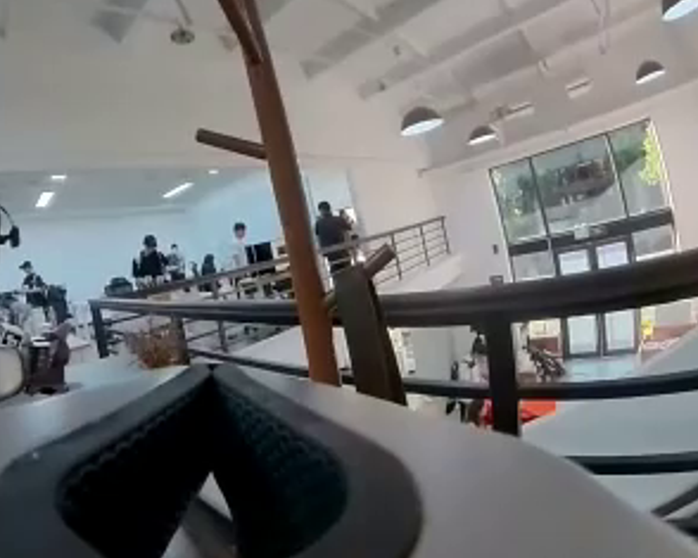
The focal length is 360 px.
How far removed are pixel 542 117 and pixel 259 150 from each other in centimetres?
735.7

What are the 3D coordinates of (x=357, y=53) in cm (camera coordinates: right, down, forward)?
(29.8, -312.8, 460.9)

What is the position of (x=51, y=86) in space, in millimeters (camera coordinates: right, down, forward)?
(-2613, -1709, 2170)

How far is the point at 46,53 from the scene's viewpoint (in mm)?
2052

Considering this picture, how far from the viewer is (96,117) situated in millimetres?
2584

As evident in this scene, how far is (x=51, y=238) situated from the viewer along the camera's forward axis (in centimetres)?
338.9

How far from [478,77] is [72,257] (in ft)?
22.867

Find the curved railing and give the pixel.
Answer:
[692,274]

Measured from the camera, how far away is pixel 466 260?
767.2 cm

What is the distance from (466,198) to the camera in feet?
24.196

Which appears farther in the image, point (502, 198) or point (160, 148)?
point (502, 198)

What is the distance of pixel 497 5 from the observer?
4217mm

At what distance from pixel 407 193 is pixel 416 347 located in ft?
9.650

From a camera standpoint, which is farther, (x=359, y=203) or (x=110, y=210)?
(x=359, y=203)

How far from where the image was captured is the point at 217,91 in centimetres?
369.6

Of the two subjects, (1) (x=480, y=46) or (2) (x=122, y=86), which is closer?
(2) (x=122, y=86)

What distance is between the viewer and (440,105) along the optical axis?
6.401 metres

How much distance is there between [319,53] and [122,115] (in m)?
3.026
